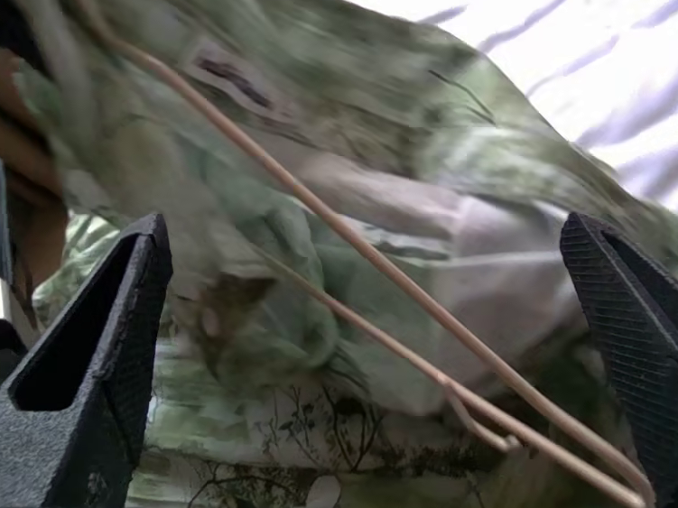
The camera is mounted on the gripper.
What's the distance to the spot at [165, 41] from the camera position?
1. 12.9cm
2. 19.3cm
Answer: 2
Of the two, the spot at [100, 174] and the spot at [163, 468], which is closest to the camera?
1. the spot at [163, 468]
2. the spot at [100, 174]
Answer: 2
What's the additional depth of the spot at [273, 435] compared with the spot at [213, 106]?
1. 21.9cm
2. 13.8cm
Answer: 2
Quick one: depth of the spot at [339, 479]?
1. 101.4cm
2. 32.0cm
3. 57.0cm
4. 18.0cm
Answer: 2
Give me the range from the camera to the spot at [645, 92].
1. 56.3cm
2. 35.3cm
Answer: 2
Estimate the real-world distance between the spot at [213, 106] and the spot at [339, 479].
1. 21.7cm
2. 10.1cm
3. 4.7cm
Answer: 1
